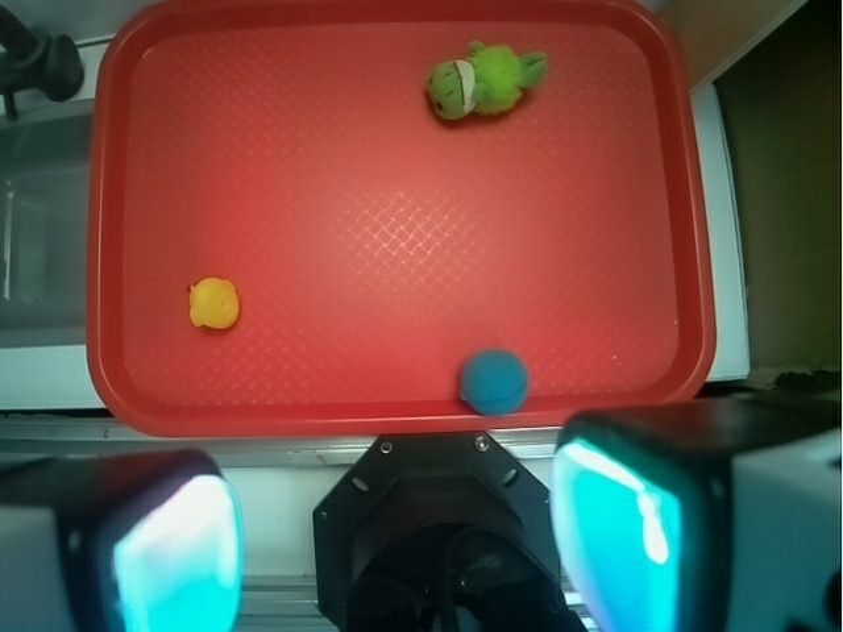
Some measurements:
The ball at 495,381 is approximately 0.040 metres in width.
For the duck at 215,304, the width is 0.029 metres.
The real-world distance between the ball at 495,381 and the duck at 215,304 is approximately 0.178 metres.
